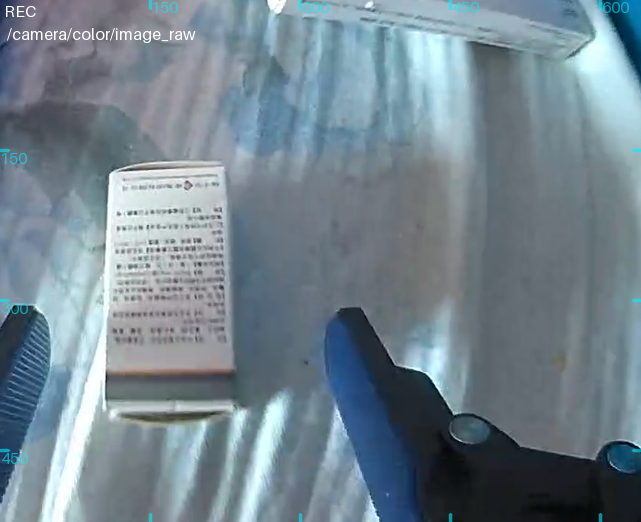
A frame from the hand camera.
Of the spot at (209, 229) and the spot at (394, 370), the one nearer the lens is the spot at (394, 370).
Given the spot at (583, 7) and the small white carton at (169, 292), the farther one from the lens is the spot at (583, 7).
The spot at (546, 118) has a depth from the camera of 18.0 centimetres.
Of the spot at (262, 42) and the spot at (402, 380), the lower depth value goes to the spot at (402, 380).
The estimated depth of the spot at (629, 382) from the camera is 16.0 centimetres.
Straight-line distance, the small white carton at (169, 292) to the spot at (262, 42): 9.7 centimetres.
